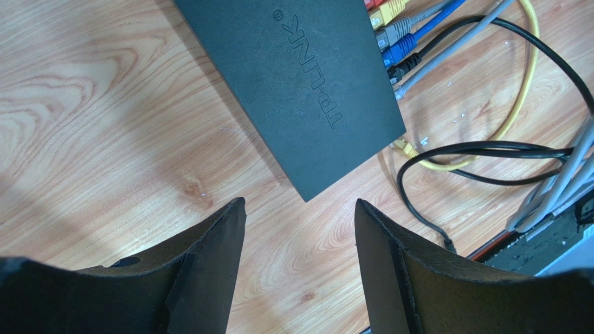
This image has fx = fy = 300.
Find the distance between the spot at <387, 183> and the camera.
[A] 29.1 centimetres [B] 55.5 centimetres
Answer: A
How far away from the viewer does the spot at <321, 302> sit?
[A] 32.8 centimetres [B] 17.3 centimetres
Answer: A
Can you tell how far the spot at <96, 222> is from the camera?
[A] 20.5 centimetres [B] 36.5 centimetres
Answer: A
